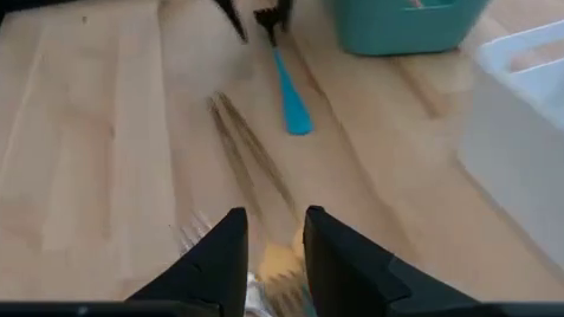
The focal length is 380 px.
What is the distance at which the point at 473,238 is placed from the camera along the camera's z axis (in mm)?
248

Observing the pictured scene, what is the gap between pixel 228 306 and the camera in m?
0.064

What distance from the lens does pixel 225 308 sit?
61 mm

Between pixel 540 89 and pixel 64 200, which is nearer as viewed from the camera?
pixel 64 200

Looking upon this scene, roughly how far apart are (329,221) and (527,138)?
6.82 inches

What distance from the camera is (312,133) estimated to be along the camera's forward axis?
309mm

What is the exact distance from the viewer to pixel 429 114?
323mm

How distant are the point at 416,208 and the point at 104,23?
1.289 feet

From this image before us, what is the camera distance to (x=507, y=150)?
236 mm

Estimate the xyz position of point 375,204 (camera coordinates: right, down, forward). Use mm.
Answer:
(62, 31, 265)

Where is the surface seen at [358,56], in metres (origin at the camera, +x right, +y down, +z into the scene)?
(0.073, -0.098, 0.376)

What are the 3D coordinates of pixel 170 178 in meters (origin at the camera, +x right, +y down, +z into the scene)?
(-0.083, 0.015, 0.279)

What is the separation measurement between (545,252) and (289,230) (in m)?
0.150

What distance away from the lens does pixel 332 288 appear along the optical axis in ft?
0.274

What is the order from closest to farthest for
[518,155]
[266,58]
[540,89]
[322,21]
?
[518,155] < [540,89] < [266,58] < [322,21]

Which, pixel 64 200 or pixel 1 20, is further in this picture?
pixel 1 20

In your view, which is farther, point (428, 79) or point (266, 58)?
point (266, 58)

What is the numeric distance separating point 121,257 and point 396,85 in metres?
0.264

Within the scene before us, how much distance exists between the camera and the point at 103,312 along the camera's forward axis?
0.033 metres

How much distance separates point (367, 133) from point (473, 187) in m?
0.083

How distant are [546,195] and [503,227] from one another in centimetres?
4.0

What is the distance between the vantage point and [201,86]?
0.350 m

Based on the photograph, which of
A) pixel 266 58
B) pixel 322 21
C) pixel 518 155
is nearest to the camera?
pixel 518 155
